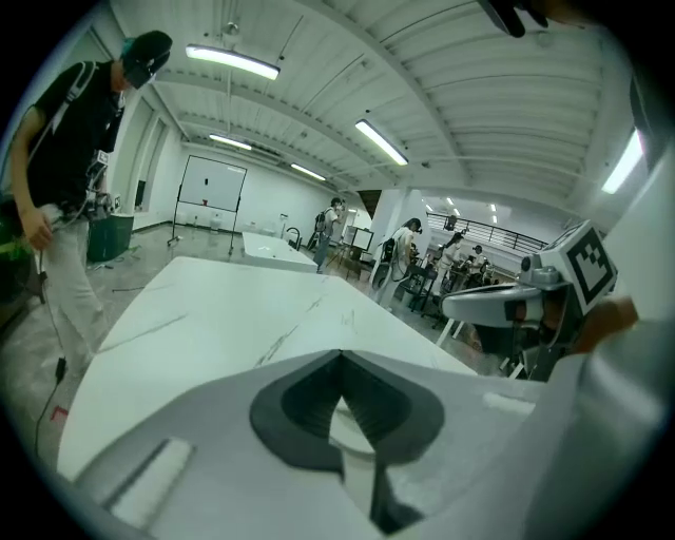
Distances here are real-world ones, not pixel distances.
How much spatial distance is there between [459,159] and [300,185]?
14.440 feet

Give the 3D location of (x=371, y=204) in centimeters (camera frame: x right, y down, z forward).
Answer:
(100.6, -198.6, 457.4)

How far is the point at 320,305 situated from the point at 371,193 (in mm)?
4846

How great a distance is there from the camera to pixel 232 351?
20.7 cm

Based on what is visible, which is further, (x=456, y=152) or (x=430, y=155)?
(x=430, y=155)

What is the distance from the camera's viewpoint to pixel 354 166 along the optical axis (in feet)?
13.01

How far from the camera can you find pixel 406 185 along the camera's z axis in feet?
11.46

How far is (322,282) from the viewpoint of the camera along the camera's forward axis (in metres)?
0.67

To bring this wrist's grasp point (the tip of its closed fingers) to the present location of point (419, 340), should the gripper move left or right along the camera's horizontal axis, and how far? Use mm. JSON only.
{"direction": "right", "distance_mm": 229}

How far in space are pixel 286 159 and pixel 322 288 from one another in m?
5.19

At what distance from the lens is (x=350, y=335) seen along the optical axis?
35.8 cm

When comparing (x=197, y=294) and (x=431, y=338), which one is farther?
(x=431, y=338)

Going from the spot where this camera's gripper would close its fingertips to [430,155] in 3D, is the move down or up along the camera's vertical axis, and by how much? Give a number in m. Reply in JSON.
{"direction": "up", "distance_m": 2.138}

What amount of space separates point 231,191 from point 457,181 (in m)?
4.49

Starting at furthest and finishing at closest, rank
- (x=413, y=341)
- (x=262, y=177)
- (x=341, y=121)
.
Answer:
(x=262, y=177), (x=341, y=121), (x=413, y=341)

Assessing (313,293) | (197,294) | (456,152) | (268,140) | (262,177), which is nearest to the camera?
(197,294)

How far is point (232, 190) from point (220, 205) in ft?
1.23

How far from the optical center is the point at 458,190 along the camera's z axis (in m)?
2.65

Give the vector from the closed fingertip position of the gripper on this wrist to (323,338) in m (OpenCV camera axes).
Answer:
(-0.041, 0.094, 0.211)

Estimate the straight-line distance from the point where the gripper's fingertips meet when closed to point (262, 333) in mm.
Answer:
232

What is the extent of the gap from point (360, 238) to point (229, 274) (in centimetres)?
324.9

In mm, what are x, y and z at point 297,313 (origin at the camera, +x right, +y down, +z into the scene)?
(-101, 111, 381)

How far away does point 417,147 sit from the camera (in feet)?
7.31

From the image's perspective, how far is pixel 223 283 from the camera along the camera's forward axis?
0.39 meters

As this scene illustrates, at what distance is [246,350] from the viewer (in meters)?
0.22

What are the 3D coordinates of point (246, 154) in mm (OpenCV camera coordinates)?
(-2745, -3418, 3718)
